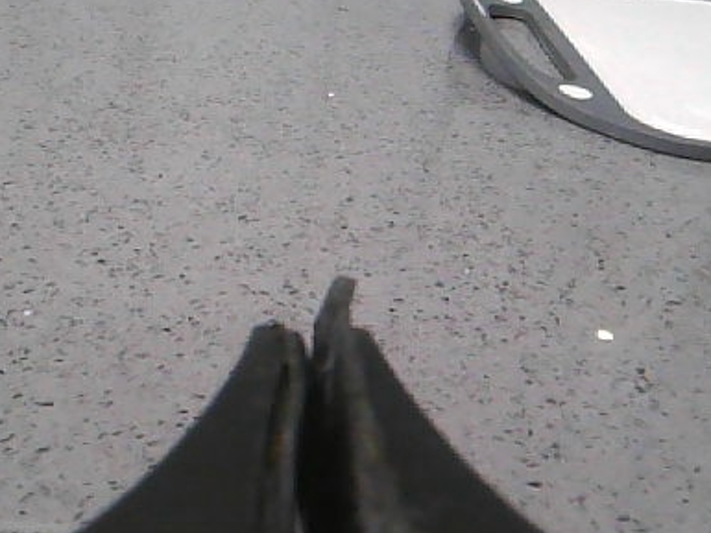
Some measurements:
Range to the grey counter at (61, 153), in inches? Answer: 12.3 inches
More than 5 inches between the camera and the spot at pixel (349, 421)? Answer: no
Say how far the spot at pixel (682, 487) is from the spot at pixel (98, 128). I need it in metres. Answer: 0.231 metres
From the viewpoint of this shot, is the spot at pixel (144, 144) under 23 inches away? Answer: yes
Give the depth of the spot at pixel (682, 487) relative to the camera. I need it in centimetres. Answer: 21.6 centimetres
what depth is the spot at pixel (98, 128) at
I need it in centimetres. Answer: 33.3 centimetres
